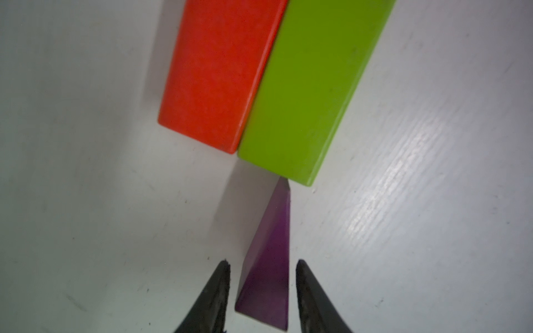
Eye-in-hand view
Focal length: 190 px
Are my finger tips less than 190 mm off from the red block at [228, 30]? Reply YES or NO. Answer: YES
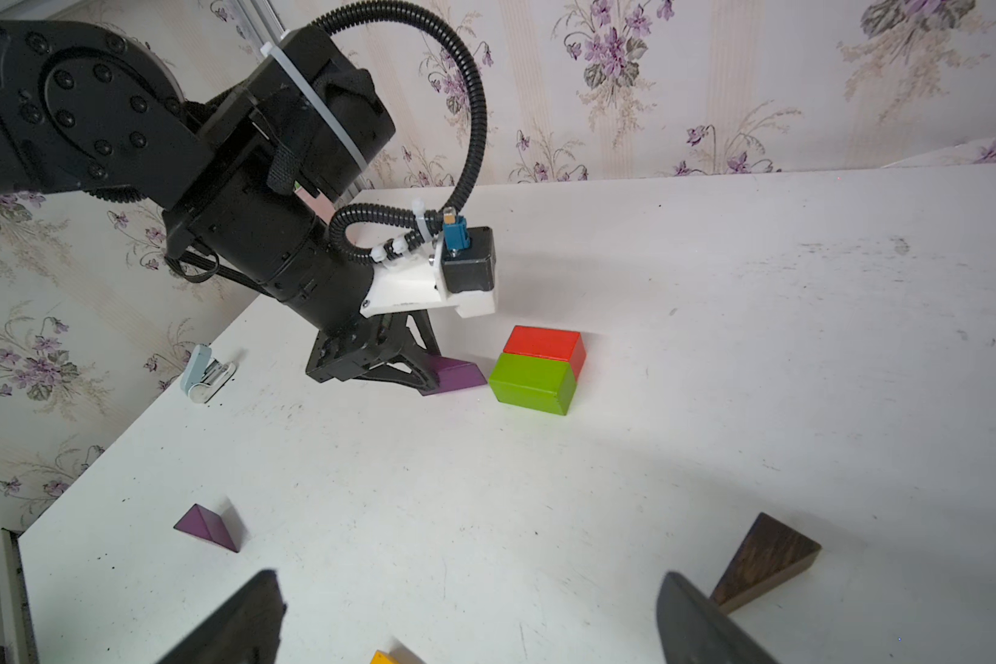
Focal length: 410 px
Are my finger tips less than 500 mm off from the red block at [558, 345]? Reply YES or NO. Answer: YES
